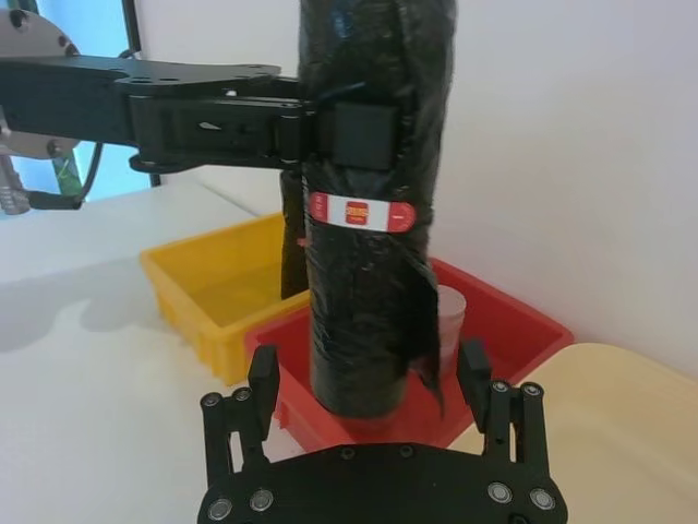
Is the camera more than 0.5 m away from the spot at pixel (586, 106)? -> no
please estimate depth for the spot at pixel (317, 224)
No need to be exact. Reply in plain English. -> Roughly 0.14 m.
Quick one: depth of the spot at pixel (634, 432)? No need to be exact. Reply in plain English. -> Roughly 0.36 m from the viewpoint.
Estimate the distance from the camera to the spot at pixel (492, 358). No need to be exact. Reply in plain English. -> Estimated at 0.44 m.
